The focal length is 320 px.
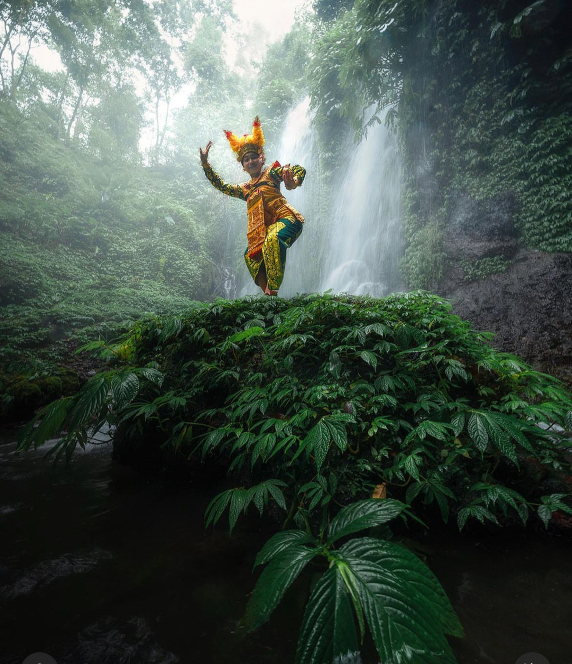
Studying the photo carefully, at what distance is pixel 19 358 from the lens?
19.8ft

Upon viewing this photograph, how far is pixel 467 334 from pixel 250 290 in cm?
1234

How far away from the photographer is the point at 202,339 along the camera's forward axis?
101 inches

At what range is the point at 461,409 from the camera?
4.89ft

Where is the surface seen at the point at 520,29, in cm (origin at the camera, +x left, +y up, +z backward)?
(-472, 608, -641)

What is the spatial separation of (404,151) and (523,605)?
34.8 ft

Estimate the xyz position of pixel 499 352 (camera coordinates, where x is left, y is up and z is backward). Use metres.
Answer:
(-1.52, -0.15, -2.27)

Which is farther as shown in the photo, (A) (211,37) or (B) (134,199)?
(A) (211,37)

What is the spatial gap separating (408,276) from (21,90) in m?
24.9

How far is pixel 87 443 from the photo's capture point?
2.86 meters

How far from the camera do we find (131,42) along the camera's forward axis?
22.3 m

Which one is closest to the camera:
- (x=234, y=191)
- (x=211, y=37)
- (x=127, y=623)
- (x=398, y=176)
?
(x=127, y=623)

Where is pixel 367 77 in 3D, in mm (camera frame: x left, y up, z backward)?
(-2204, 6921, -8664)

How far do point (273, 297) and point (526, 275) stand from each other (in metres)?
5.71

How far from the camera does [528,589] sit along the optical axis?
108cm

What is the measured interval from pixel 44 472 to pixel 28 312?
24.6ft

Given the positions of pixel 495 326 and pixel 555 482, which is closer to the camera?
pixel 555 482

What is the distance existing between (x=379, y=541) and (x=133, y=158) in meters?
26.9

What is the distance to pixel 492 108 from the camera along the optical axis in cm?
736

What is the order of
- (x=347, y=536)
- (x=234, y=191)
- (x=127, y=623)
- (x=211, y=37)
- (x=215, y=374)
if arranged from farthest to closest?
(x=211, y=37)
(x=234, y=191)
(x=215, y=374)
(x=347, y=536)
(x=127, y=623)

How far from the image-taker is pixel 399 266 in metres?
8.98

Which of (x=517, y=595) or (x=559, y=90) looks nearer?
(x=517, y=595)

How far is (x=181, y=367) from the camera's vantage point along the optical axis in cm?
244
